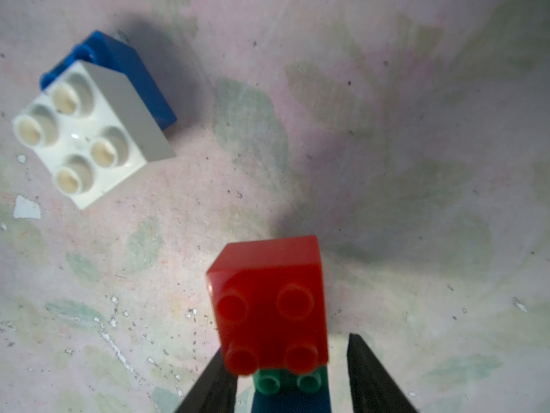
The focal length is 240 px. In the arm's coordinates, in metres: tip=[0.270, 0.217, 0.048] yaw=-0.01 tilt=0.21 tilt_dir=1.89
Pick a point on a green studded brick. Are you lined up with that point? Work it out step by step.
Green studded brick: pixel (289, 382)
Going straight down, the gripper lands at: (292, 288)
Error right in the image ≈ 0.001 m
Error up in the image ≈ -0.013 m
Image right, in the arm's axes = (cos(yaw), sin(yaw)) = (cos(-0.01), sin(-0.01)) = (1.000, -0.010)
Image up, in the arm's axes = (-sin(yaw), cos(yaw)) = (0.010, 1.000)
Move = error right · image right + error up · image up = 0.001 · (1.000, -0.010) + (-0.013) · (0.010, 1.000) = (0.001, -0.013) m
Target = tip + move = (0.270, 0.217) + (0.001, -0.013) = (0.271, 0.204) m
Length of the move = √(0.001² + (-0.013)²) = 0.013 m
Lined up (within 0.02 m)? 0.013 < 0.02, so yes
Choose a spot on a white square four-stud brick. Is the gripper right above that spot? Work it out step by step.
White square four-stud brick: pixel (83, 135)
Going straight down, the gripper lands at: (292, 288)
Error right in the image ≈ -0.065 m
Error up in the image ≈ 0.075 m
Image right, in the arm's axes = (cos(yaw), sin(yaw)) = (cos(-0.01), sin(-0.01)) = (1.000, -0.010)
Image up, in the arm's axes = (-sin(yaw), cos(yaw)) = (0.010, 1.000)
Move = error right · image right + error up · image up = -0.065 · (1.000, -0.010) + 0.075 · (0.010, 1.000) = (-0.064, 0.076) m
Target = tip + move = (0.270, 0.217) + (-0.064, 0.076) = (0.206, 0.293) m
Length of the move = √((-0.064)² + 0.076²) = 0.099 m
Lined up (within 0.02 m)? 0.099 ≥ 0.02, so no
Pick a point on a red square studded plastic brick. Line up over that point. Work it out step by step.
Red square studded plastic brick: pixel (268, 305)
Going straight down, the gripper lands at: (292, 288)
Error right in the image ≈ -0.003 m
Error up in the image ≈ 0.034 m (measured parallel to the ground, though from here the point appears below the landing spot)
Image right, in the arm's axes = (cos(yaw), sin(yaw)) = (cos(-0.01), sin(-0.01)) = (1.000, -0.010)
Image up, in the arm's axes = (-sin(yaw), cos(yaw)) = (0.010, 1.000)
Move = error right · image right + error up · image up = -0.003 · (1.000, -0.010) + 0.034 · (0.010, 1.000) = (-0.003, 0.034) m
Target = tip + move = (0.270, 0.217) + (-0.003, 0.034) = (0.267, 0.251) m
Length of the move = √((-0.003)² + 0.034²) = 0.034 m
Lined up before moving (within 0.02 m)? 0.034 ≥ 0.02, so no
